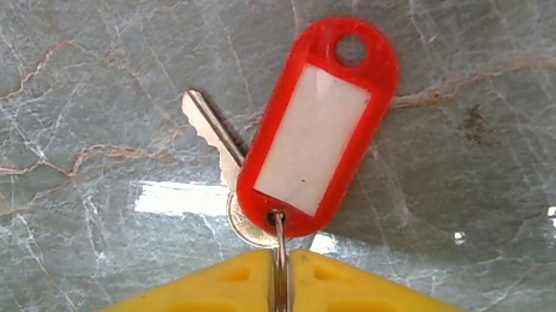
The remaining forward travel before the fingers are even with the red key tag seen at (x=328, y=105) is 1.4cm.
